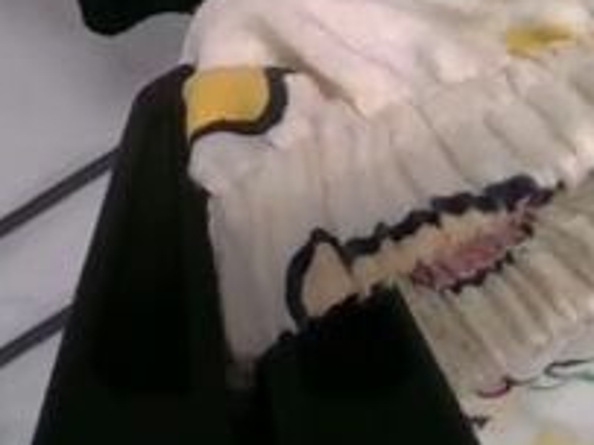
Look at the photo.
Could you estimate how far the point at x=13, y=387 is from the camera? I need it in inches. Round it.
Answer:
About 40 in.
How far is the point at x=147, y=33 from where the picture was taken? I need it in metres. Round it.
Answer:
The point at x=147, y=33 sits about 1.19 m away.
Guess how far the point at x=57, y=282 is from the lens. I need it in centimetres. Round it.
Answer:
Approximately 107 cm.
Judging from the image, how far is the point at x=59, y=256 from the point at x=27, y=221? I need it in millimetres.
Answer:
It's about 62 mm.
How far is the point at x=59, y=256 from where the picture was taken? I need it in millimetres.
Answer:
1083 mm.
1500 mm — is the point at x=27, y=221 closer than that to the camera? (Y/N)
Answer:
Y.
